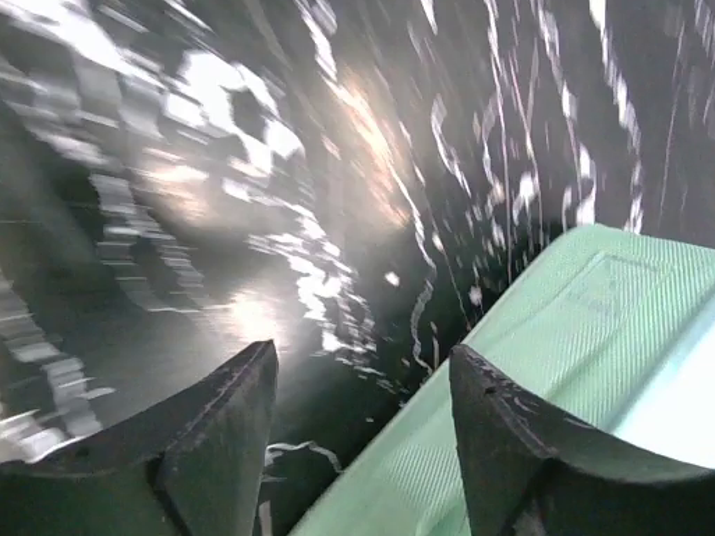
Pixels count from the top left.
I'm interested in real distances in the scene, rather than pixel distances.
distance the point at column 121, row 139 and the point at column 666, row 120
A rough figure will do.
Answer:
28cm
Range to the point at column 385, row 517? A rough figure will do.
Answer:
18cm
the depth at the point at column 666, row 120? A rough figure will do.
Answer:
30cm
